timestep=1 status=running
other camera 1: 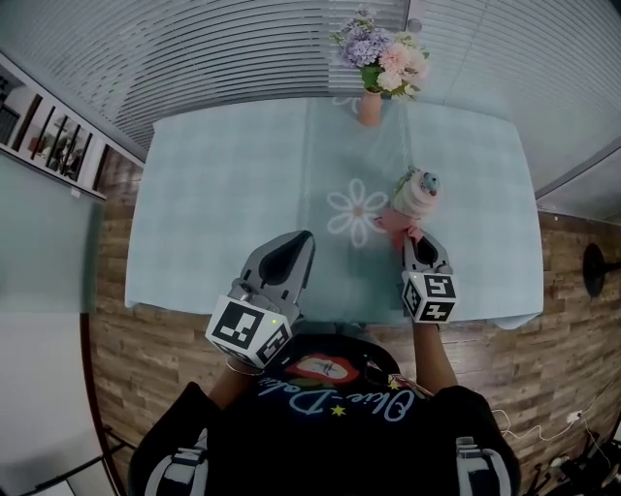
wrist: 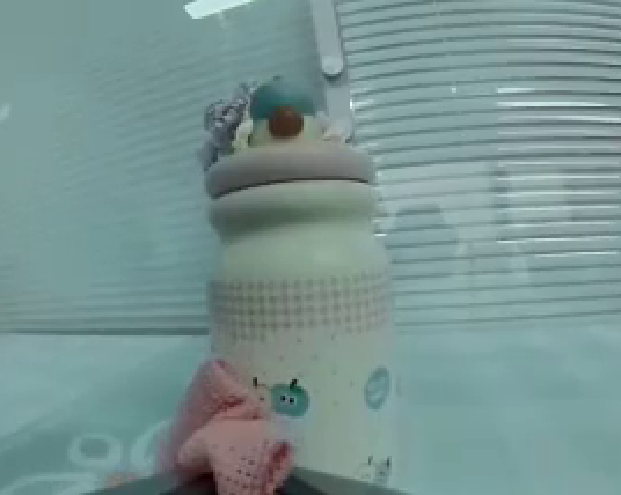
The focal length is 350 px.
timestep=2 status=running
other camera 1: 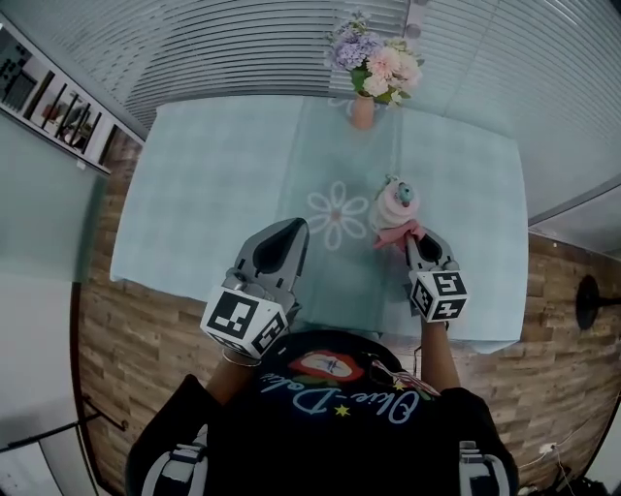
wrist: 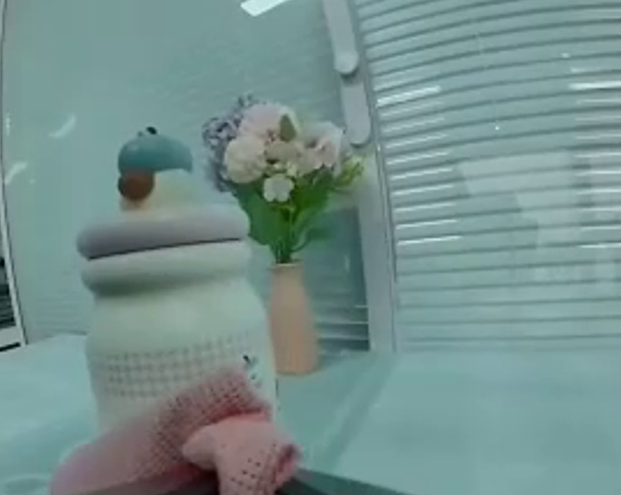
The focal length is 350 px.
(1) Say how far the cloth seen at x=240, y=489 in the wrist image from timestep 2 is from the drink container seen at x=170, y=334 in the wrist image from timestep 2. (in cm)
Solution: About 5 centimeters.
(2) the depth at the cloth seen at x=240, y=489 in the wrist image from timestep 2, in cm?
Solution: About 8 centimeters.
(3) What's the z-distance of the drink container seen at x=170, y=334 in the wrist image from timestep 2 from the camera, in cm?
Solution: About 10 centimeters.
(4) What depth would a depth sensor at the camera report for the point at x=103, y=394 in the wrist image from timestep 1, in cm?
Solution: About 30 centimeters.
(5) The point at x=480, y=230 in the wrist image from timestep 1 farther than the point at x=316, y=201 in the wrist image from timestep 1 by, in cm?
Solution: About 36 centimeters.
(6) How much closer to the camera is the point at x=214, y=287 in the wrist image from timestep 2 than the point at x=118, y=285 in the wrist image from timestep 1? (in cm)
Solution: 47 centimeters.
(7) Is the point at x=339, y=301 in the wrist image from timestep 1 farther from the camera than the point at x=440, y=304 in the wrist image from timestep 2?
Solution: No.
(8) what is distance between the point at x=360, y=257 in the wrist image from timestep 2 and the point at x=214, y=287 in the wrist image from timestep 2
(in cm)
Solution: About 39 centimeters.
